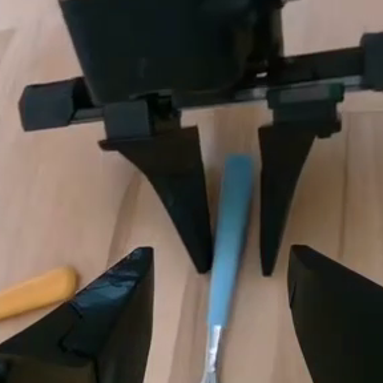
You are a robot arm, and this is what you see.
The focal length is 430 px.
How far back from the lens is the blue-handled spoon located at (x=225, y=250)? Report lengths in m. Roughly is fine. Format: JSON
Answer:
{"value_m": 0.21}
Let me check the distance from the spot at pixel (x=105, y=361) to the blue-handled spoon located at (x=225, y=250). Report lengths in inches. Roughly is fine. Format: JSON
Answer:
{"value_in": 6}
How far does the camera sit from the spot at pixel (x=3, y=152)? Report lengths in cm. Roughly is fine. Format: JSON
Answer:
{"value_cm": 29}
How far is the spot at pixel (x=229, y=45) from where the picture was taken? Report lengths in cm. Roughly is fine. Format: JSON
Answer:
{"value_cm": 12}
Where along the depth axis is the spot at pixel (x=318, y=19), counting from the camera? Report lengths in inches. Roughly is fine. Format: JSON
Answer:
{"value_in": 10}
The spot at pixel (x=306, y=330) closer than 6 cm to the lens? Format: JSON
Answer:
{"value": false}
